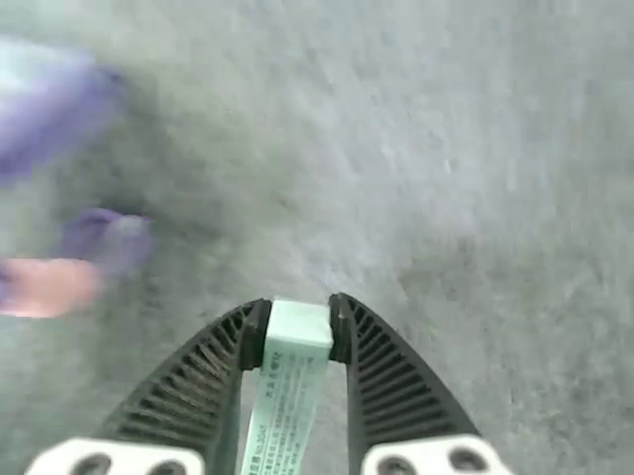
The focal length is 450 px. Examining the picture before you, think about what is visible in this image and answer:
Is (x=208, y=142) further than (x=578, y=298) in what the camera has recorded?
Yes

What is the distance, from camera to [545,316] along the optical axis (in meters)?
0.211

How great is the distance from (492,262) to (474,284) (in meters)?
0.014

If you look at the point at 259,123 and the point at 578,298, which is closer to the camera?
the point at 578,298

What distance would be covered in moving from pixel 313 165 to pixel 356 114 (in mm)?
35

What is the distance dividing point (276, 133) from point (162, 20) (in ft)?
0.301

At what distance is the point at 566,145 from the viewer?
0.726 ft

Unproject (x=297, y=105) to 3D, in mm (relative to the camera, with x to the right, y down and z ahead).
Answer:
(-16, -70, 235)

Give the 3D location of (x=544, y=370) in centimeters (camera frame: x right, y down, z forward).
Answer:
(10.0, 6.1, 20.8)

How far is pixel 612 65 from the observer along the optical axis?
0.224 meters

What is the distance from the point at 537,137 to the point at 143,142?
203 mm

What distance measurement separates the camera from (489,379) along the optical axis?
209mm

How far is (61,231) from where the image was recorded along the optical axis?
23.6cm

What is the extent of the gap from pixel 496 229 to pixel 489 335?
5.2cm

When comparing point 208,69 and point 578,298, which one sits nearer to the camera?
point 578,298

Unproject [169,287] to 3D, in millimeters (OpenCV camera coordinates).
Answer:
(-80, 25, 227)

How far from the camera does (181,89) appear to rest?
0.790ft

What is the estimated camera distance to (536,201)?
21.9cm

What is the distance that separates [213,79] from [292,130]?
0.170 ft

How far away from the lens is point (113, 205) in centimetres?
23.6

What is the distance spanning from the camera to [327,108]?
0.233 meters
